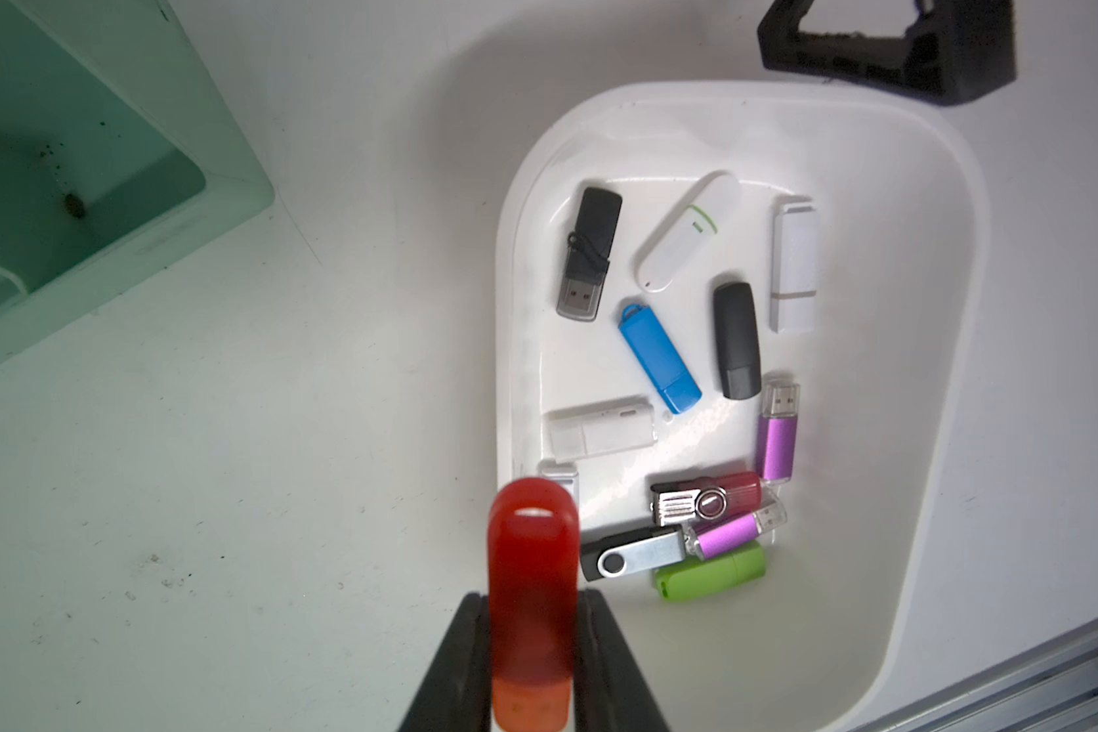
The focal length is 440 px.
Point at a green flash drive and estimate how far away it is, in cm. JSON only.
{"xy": [686, 581], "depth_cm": 22.9}
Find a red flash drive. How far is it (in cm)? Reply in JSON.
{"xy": [533, 523], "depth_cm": 8.1}
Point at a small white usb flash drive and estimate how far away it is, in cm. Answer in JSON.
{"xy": [795, 230], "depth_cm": 20.4}
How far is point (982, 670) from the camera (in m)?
0.27
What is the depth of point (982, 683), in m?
0.27
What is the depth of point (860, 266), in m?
0.20
